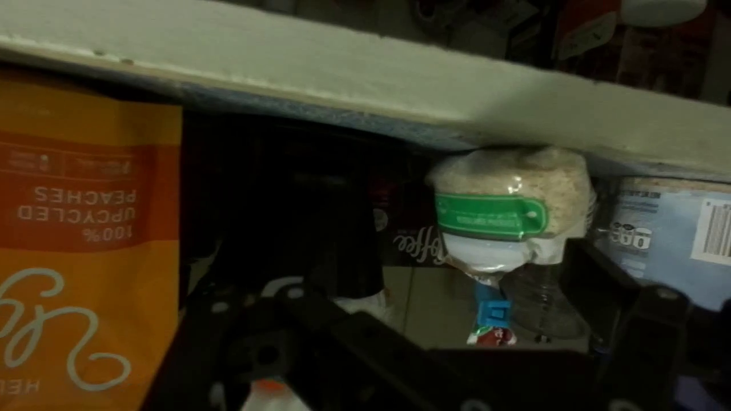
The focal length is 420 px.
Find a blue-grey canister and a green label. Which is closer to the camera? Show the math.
Blue-grey canister: at (673, 234), depth ≈ 22.6 cm
Green label: at (491, 217), depth ≈ 18.5 cm
Compare the depths: 18.5 < 22.6
Answer: green label
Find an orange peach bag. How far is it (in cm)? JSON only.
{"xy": [85, 245], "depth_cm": 16.5}
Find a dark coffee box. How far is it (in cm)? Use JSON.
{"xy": [412, 245], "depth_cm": 31.3}
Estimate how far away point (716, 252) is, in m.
0.21
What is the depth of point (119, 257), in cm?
17.5
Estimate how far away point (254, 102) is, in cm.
15.9
